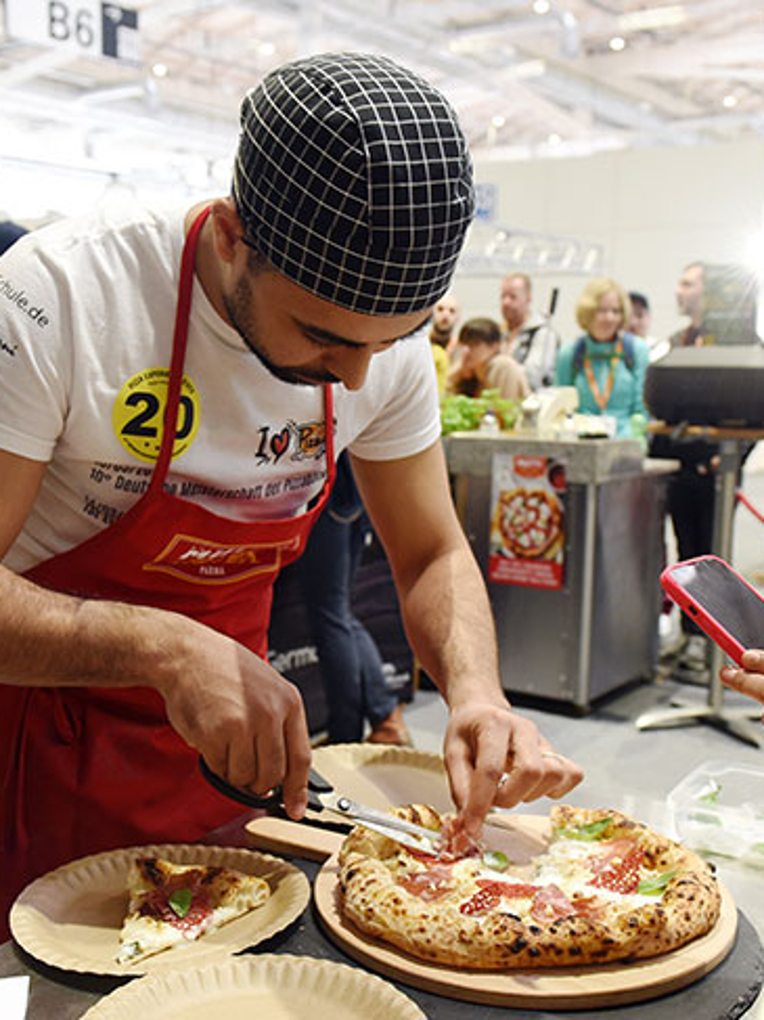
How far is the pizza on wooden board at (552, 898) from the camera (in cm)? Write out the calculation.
Opposite edges: (340, 908), (714, 874)
Actual size ≈ 38.4 cm
Apparent size = √((714 - 340)² + (908 - 874)²) = 376 px
Focal length ≈ 1120 px
Distance = focal length × actual size / apparent size = 1120 × 38.4 / 376 = 114.4 cm
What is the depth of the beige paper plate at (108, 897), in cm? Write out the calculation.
Opposite edges: (11, 937), (307, 878)
Actual size ≈ 30.0 cm
Apparent size = √((307 - 11)² + (937 - 878)²) = 302 px
Distance = focal length × actual size / apparent size = 1120 × 30.0 / 302 = 111.3 cm
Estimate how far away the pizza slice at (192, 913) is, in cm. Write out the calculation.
Opposite edges: (128, 898), (268, 898)
Actual size ≈ 14.1 cm
Apparent size = 268 - 128 = 140 px
Distance = focal length × actual size / apparent size = 1120 × 14.1 / 140 = 112.8 cm
